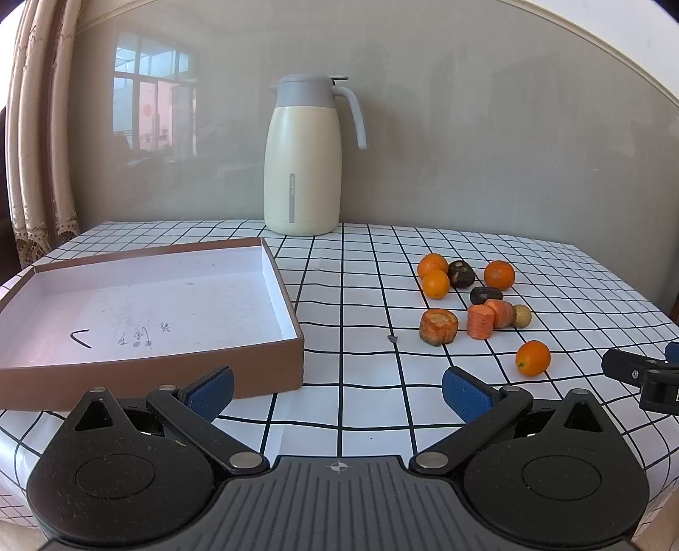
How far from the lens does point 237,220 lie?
596mm

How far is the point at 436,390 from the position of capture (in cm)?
22.7

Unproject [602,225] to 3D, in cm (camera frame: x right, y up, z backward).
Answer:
(68.5, 17.1, -59.6)

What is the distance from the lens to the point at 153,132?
53.3 cm

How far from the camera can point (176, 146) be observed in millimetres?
551

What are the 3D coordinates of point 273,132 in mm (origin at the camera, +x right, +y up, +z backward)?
(-107, 258, -459)

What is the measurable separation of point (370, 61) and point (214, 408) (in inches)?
24.17

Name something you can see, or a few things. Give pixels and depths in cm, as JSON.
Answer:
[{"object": "shallow box", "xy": [272, 271], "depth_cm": 30.8}]

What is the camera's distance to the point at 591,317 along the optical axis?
0.328m

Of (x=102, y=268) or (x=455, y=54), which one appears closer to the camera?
(x=102, y=268)

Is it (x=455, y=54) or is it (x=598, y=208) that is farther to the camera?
(x=598, y=208)

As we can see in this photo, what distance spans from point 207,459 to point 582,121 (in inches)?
33.47

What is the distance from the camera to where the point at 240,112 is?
20.67 inches

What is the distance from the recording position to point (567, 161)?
1.764 feet

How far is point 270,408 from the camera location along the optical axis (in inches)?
8.06

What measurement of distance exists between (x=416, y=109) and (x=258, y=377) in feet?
1.811

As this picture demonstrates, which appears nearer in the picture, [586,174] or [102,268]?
[102,268]

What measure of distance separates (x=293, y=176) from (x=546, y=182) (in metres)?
0.547
